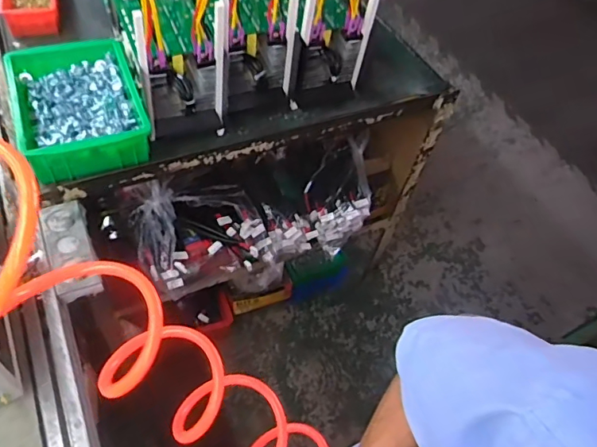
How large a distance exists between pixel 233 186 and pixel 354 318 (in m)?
0.687

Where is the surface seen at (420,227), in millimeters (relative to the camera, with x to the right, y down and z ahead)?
(452, 14, 1795)

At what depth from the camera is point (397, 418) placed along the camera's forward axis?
0.437 metres

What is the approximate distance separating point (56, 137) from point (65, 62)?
0.169 metres

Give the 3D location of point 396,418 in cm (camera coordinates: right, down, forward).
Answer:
(8.8, 17.7, 43.7)

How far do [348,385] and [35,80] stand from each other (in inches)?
42.13

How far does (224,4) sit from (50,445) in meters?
0.584

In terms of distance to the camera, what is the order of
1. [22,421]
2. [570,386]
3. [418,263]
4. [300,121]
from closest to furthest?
[570,386], [22,421], [300,121], [418,263]

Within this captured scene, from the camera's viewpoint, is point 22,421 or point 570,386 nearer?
point 570,386

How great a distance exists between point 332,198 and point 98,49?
553 mm

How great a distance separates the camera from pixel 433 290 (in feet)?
5.359

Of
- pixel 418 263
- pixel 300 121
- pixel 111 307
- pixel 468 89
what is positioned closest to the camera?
pixel 300 121

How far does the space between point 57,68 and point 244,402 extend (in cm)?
93.0

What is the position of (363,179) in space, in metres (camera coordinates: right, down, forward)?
(0.148, -0.100, 1.094)

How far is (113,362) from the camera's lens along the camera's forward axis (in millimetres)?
321

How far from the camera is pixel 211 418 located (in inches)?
13.17

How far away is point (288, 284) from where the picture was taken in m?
1.341

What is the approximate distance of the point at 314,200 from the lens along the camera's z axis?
1098 millimetres

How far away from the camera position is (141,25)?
0.608 m

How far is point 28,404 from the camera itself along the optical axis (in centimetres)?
51.7

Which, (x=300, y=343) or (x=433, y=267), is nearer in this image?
(x=300, y=343)

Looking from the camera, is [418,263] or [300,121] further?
[418,263]

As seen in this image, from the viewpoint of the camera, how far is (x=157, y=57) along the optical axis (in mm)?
671
